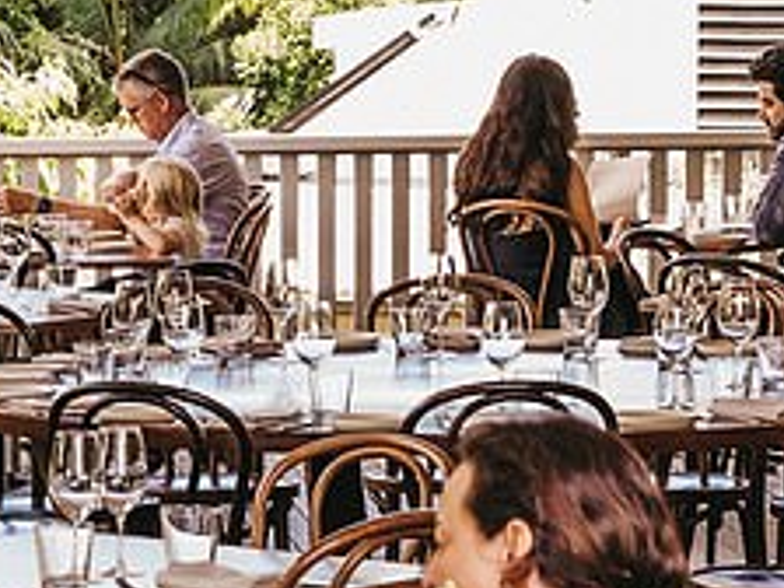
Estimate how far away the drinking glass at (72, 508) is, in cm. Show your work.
Edge pixels: (80, 429), (60, 587)
Actual span ≈ 23.7 cm
Span in pixels = √((80 - 60)² + (587 - 429)²) = 159 px
Focal length ≈ 3310 px
Depth = focal length × actual span / span in pixels = 3310 × 23.7 / 159 = 493.4 cm
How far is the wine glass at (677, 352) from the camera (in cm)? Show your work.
Edge pixels: (681, 280), (673, 410)
Actual span ≈ 26.6 cm
Span in pixels = √((681 - 673)² + (410 - 280)²) = 130 px
Depth = focal length × actual span / span in pixels = 3310 × 26.6 / 130 = 677.3 cm
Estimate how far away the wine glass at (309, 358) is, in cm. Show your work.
Edge pixels: (309, 292), (309, 423)
Actual span ≈ 27.3 cm
Span in pixels = 423 - 292 = 131 px
Depth = focal length × actual span / span in pixels = 3310 × 27.3 / 131 = 689.8 cm
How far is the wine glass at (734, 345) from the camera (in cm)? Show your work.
Edge pixels: (737, 277), (737, 398)
Actual span ≈ 24.6 cm
Span in pixels = 398 - 277 = 121 px
Depth = focal length × actual span / span in pixels = 3310 × 24.6 / 121 = 672.9 cm
